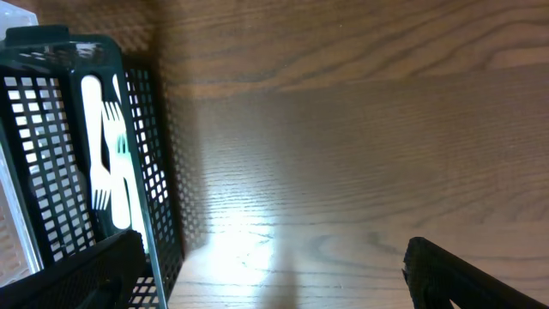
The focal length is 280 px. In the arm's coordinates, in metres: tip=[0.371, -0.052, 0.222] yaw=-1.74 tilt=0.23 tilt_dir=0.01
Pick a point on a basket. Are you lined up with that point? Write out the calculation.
Basket: at (48, 57)
Where the gripper would land: (281, 143)
Gap right in the image ≈ -0.220 m
Gap up in the image ≈ 0.088 m
Image right, in the arm's axes = (cos(yaw), sin(yaw)) = (cos(-1.74), sin(-1.74)) = (-0.168, -0.986)
Image up, in the arm's axes = (-sin(yaw), cos(yaw)) = (0.986, -0.168)
Move = gap right × image right + gap up × image up = -0.220 × (-0.168, -0.986) + 0.088 × (0.986, -0.168) = (0.124, 0.202) m
Target = tip + move = (0.371, -0.052) + (0.124, 0.202) = (0.495, 0.150) m
Length of the move = √(0.124² + 0.202²) = 0.237 m
Lined up (within 0.02 m)? 0.237 ≥ 0.02, so no
